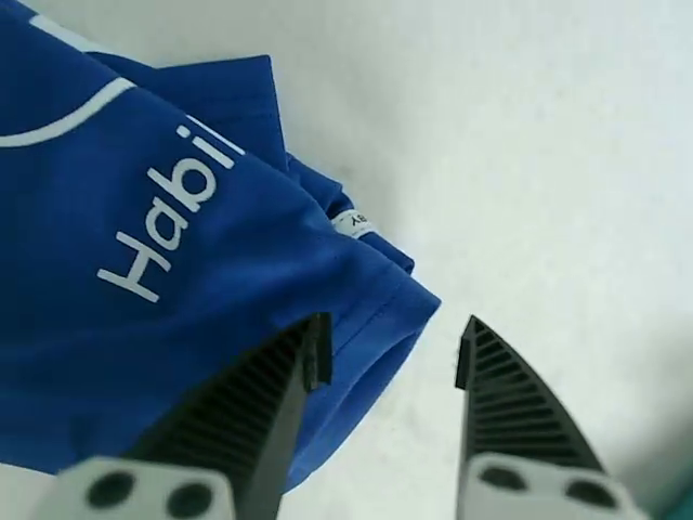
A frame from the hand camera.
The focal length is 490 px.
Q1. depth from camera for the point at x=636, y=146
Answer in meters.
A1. The point at x=636, y=146 sits about 0.160 meters away.

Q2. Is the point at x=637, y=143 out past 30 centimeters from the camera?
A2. No.

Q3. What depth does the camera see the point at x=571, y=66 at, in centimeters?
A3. 15.3 centimeters, roughly.

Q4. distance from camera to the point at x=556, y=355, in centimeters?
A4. 18.2 centimeters from the camera.

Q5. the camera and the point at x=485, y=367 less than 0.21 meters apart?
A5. Yes.

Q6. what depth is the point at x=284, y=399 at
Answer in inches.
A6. About 3.9 inches.

